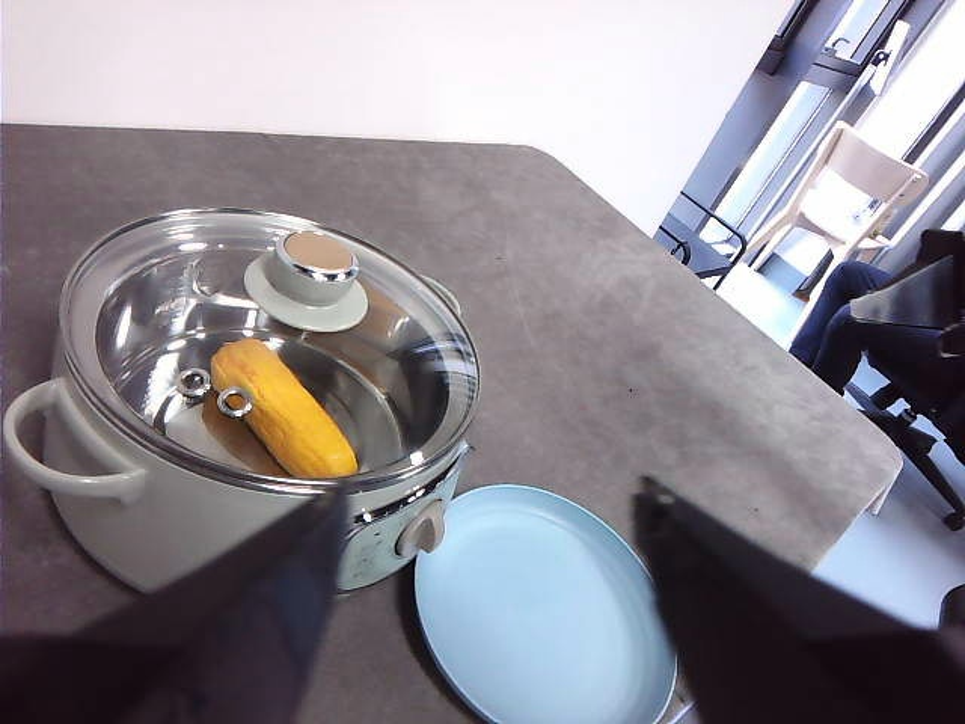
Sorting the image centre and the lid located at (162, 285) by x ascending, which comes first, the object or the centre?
the object
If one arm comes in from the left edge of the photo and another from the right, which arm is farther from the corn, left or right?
right
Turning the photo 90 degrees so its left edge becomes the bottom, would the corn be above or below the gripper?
below
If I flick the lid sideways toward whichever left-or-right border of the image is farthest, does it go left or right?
right
